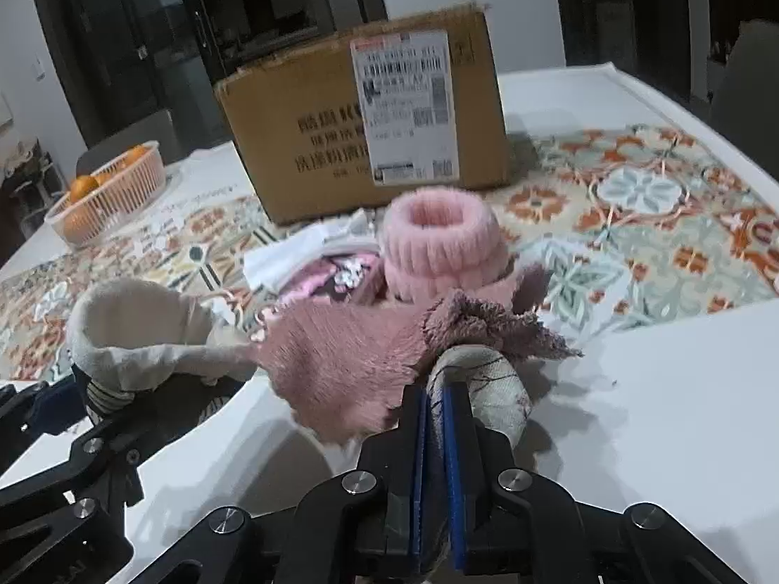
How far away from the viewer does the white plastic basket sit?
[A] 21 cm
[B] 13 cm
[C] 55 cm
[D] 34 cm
[C] 55 cm

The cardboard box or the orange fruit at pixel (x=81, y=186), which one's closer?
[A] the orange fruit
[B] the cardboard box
[B] the cardboard box

